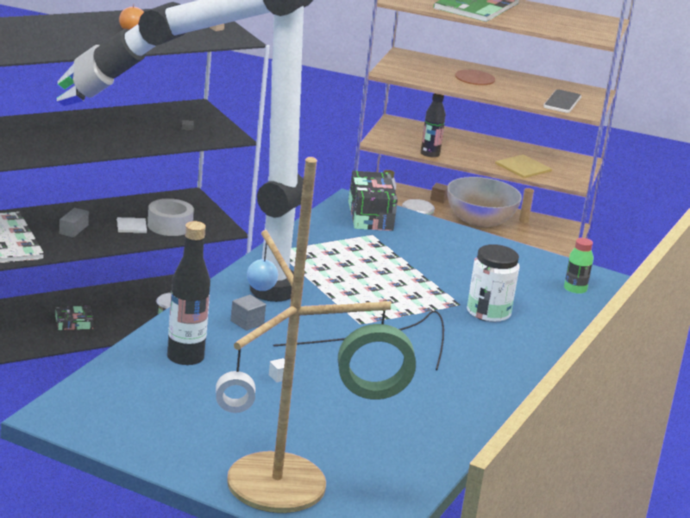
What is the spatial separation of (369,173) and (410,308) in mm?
442

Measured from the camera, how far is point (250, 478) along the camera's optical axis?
7.513 feet

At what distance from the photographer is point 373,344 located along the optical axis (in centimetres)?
270.8

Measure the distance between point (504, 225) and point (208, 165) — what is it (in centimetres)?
108.6

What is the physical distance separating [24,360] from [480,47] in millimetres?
2427

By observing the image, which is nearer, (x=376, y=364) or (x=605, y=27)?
(x=376, y=364)

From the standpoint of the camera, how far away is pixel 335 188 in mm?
4902

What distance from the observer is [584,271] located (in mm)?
2947

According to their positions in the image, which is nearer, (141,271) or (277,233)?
(277,233)

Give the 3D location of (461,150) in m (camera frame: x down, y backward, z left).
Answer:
(-0.281, -4.224, -0.301)

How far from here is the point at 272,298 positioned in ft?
9.185

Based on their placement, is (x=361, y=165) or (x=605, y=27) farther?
(x=361, y=165)

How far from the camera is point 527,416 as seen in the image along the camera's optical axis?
2129 millimetres

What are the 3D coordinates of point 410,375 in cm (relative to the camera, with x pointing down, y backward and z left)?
(15.8, -221.2, -8.8)

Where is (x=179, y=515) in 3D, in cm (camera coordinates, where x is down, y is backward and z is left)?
(52.3, -331.7, 33.6)

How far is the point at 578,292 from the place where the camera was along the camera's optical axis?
296.5 cm

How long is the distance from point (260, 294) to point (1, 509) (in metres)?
0.841

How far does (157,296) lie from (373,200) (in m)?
1.202

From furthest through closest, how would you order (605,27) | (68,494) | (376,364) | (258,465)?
1. (605,27)
2. (68,494)
3. (376,364)
4. (258,465)

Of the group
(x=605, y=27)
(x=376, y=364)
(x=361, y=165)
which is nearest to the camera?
(x=376, y=364)

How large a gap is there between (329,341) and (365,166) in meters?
2.426

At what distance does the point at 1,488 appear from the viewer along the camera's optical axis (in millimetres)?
3336

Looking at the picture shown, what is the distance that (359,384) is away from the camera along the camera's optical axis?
87.23 inches
